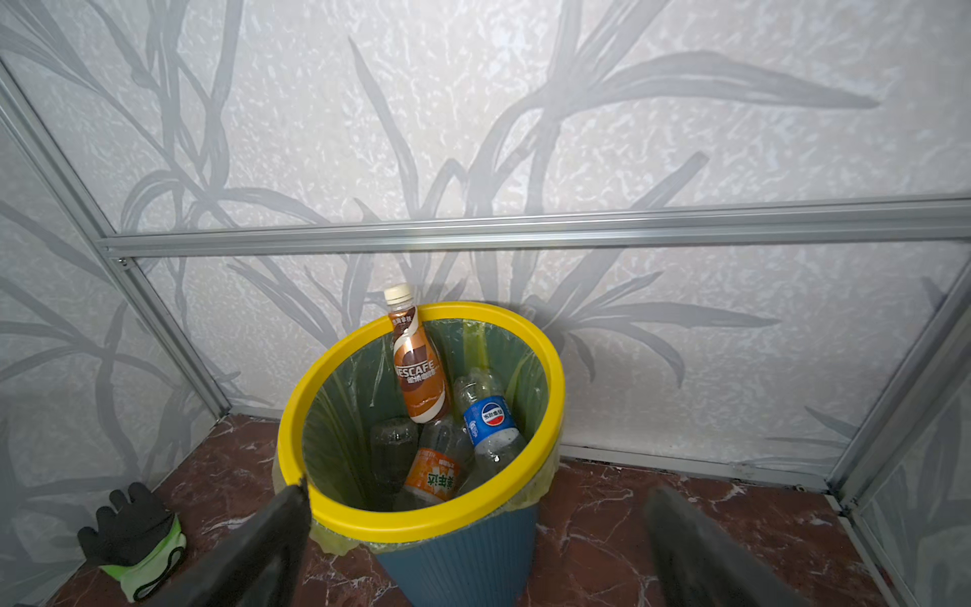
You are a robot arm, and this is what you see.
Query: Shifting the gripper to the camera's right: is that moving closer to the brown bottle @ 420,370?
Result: no
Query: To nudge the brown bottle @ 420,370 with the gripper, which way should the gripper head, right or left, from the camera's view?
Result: left
